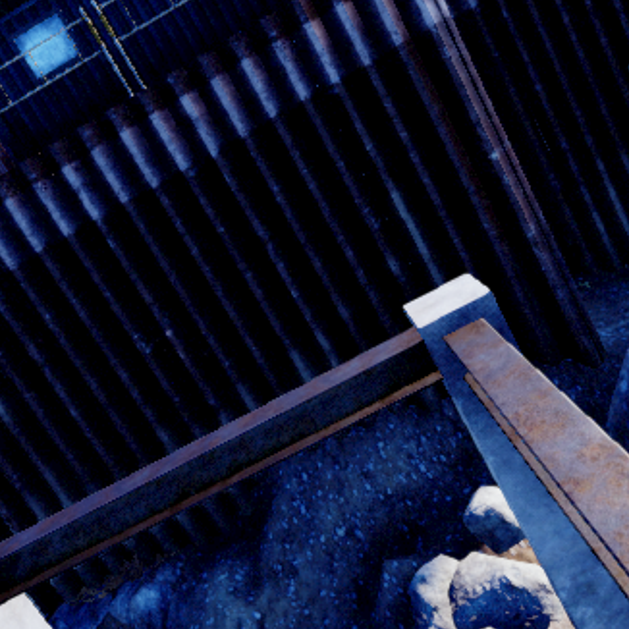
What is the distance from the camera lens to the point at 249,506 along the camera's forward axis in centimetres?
1046

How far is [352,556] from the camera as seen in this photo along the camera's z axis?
926 cm

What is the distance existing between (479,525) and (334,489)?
2461 mm

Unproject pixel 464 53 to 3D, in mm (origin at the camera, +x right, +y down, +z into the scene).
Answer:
(2128, -3786, 8759)

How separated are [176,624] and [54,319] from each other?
4.94 meters

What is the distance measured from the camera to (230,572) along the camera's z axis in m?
9.63

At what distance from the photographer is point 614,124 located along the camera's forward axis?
1293 cm

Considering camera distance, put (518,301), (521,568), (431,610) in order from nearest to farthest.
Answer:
(521,568)
(431,610)
(518,301)

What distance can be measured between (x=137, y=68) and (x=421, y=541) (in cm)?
902

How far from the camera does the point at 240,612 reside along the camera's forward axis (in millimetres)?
8903

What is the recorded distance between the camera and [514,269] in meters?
9.52

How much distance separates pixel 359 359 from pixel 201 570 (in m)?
6.67

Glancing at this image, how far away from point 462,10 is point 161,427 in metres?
9.83

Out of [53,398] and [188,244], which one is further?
[53,398]

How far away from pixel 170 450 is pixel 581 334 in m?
6.75

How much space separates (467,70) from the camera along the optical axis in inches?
343

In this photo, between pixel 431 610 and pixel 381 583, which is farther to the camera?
pixel 381 583

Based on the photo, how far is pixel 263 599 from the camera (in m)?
9.04

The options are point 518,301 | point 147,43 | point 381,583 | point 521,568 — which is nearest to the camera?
point 521,568

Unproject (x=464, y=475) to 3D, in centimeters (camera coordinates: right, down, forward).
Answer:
(220, 237, 956)

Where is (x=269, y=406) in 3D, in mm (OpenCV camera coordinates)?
(-397, 751, 5246)

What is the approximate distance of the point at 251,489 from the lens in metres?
10.5
